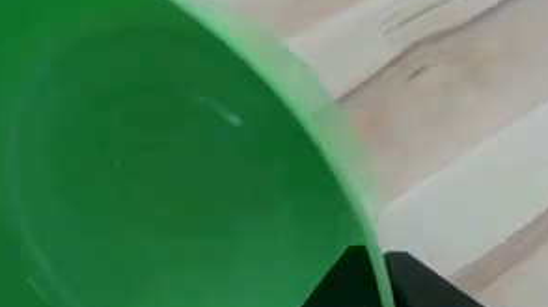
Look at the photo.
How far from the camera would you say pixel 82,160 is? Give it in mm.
145 mm.
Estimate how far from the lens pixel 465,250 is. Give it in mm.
275 mm.
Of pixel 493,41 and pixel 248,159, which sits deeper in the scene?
Pixel 493,41.
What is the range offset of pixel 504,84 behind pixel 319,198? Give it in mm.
161 mm.
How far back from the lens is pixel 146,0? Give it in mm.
127 mm.
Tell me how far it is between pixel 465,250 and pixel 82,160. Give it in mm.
192 mm.
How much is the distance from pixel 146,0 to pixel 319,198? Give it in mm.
55 mm.
